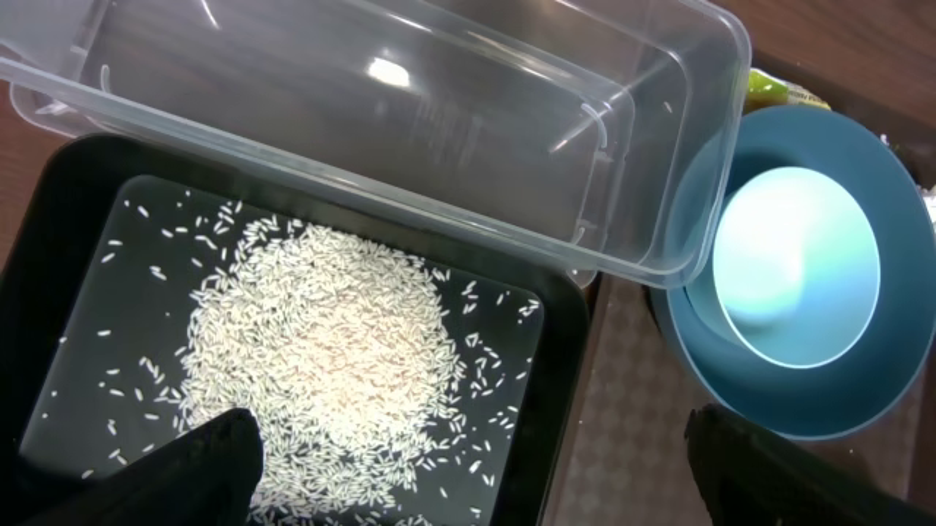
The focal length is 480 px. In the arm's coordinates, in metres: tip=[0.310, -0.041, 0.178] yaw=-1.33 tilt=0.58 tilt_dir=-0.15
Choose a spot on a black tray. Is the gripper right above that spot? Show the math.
Black tray: at (95, 165)
Going straight down, the gripper lands at: (393, 346)
Error right in the picture ≈ -0.150 m
Error up in the picture ≈ 0.091 m
Picture right, in the arm's axes = (cos(yaw), sin(yaw)) = (cos(-1.33), sin(-1.33)) = (0.238, -0.971)
Picture up, in the arm's axes = (-sin(yaw), cos(yaw)) = (0.971, 0.238)
Move = error right * picture right + error up * picture up = -0.150 * (0.238, -0.971) + 0.091 * (0.971, 0.238) = (0.053, 0.167) m
New position = tip + move = (0.310, -0.041) + (0.053, 0.167) = (0.363, 0.126) m
Length of the move = sqrt(0.053^2 + 0.167^2) = 0.175 m
Lined up (within 0.02 m)? 0.175 >= 0.02, so no
